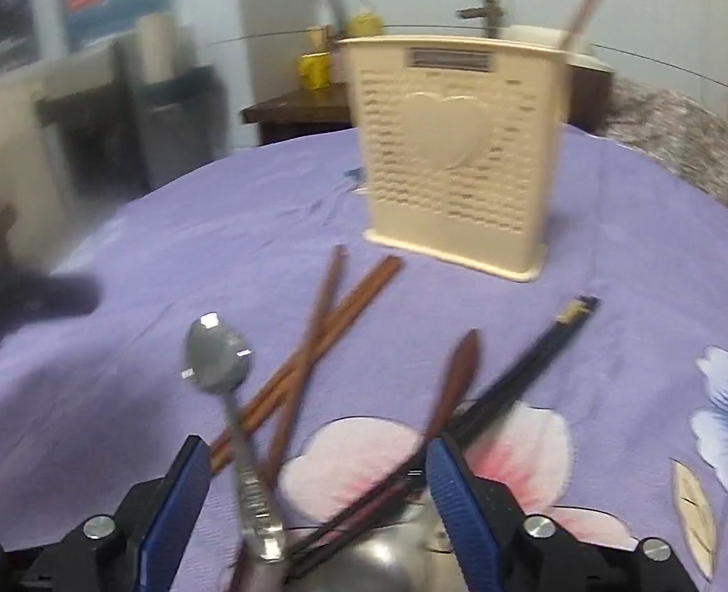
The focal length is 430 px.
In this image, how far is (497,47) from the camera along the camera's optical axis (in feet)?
0.67

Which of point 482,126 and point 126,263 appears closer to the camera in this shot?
point 482,126

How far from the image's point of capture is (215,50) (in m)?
0.94

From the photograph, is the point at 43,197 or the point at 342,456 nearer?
the point at 342,456

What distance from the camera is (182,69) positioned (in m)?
0.83

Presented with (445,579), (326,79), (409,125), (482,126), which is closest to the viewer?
(445,579)

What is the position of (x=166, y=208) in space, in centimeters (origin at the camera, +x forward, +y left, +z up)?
(42.1, 20.9, 9.7)

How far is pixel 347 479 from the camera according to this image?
170mm

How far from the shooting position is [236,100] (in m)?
1.00

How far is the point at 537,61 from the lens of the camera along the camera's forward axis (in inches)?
7.77

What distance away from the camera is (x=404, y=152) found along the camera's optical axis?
10.95 inches

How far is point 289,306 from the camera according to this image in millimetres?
269

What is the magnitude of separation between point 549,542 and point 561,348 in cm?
17.3

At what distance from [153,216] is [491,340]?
1.167 feet

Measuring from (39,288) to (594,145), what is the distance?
0.64m

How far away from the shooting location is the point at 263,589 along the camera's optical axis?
0.421 ft

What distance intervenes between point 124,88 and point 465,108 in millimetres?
880

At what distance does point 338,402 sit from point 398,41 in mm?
212

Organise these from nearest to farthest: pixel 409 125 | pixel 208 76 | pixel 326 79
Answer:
1. pixel 409 125
2. pixel 208 76
3. pixel 326 79

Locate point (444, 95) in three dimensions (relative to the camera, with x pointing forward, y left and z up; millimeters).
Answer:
(239, -51, 121)

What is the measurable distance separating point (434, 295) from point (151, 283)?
20.8cm

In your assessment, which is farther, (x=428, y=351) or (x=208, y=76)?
(x=208, y=76)

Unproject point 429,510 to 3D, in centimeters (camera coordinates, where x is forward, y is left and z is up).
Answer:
(15.5, -2.8, -8.4)
